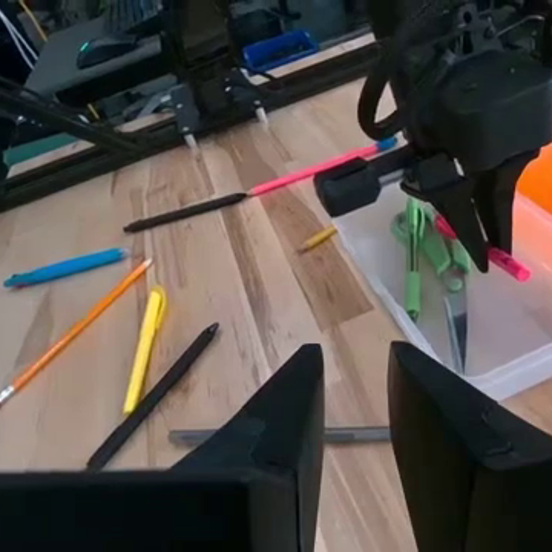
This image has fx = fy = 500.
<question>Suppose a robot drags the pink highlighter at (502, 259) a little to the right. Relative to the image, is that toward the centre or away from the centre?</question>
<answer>away from the centre</answer>
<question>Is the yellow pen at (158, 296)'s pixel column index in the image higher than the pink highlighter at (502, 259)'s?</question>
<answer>no</answer>
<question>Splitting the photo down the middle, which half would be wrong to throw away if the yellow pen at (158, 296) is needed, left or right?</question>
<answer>left</answer>
